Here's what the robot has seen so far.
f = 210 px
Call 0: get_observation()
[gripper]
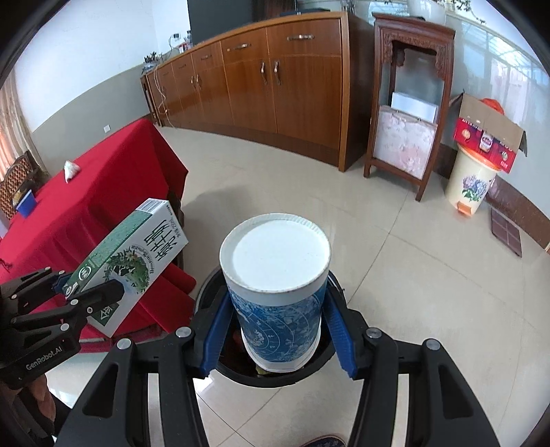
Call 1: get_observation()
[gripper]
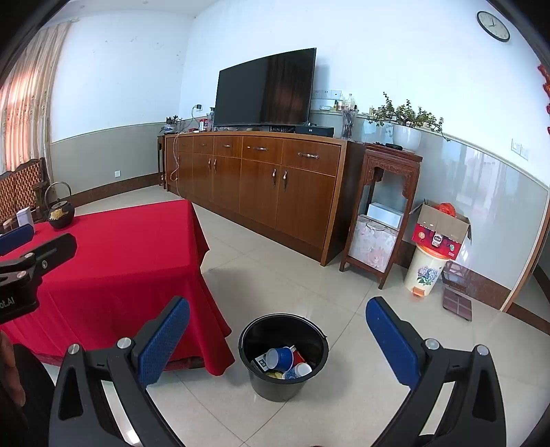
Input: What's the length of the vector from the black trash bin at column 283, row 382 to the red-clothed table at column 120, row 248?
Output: Approximately 21.9 inches.
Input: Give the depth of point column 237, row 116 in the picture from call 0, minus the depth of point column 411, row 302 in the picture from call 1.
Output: 6.5 inches.
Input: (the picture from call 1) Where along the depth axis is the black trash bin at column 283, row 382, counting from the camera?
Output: Approximately 16.3 inches.
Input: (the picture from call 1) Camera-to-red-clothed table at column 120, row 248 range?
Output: Approximately 18.7 inches.
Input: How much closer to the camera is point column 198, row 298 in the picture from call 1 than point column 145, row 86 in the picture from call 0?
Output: 53.6 inches.
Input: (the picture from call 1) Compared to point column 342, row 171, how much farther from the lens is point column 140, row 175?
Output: Approximately 59.1 inches.
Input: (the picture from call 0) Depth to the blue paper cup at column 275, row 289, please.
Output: Approximately 3.3 inches.
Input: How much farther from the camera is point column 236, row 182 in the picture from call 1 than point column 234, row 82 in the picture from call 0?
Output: 24.5 inches.
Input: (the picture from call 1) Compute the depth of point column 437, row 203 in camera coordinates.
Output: Approximately 42.6 inches.
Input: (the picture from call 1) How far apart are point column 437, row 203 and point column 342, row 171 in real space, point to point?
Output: Approximately 28.0 inches.
